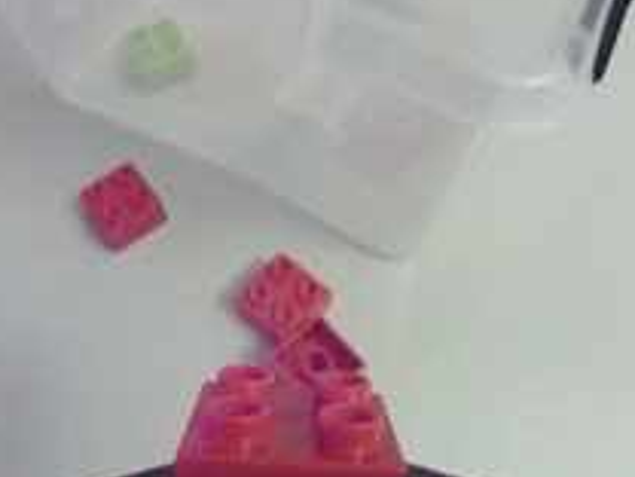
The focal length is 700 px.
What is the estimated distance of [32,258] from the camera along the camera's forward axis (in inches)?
13.21

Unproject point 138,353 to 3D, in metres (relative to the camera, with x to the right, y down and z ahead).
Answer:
(-0.084, 0.053, 0.316)

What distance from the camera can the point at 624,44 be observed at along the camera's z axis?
1.361 feet

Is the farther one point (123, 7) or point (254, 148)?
point (254, 148)

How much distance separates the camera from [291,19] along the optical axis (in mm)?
184

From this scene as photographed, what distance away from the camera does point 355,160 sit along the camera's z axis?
0.27m

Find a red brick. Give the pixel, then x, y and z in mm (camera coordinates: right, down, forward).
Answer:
(285, 469), at (-4, 31, 89)

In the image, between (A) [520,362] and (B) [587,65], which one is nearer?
(B) [587,65]

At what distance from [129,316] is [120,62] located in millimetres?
120

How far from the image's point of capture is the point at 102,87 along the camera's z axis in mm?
340

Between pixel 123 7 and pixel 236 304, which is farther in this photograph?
pixel 236 304

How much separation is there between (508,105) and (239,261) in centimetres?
19.2

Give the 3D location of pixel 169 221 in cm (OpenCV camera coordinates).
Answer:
(-7.5, -0.9, 34.7)

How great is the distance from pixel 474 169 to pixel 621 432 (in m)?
0.16

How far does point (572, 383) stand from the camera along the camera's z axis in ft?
1.04

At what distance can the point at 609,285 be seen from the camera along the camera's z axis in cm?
33.9

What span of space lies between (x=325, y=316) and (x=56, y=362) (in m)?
0.13

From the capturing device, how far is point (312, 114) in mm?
253
